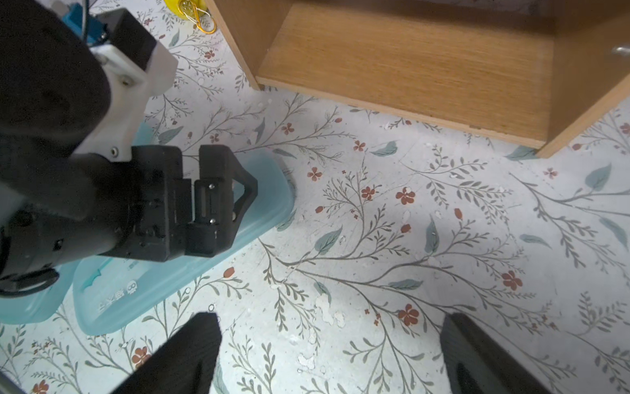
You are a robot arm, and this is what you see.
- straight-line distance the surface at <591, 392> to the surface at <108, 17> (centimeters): 41
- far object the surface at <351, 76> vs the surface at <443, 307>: surface at <351, 76>
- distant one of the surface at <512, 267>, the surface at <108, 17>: surface at <512, 267>
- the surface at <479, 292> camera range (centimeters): 22
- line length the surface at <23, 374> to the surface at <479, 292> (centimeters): 41
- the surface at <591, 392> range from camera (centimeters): 19
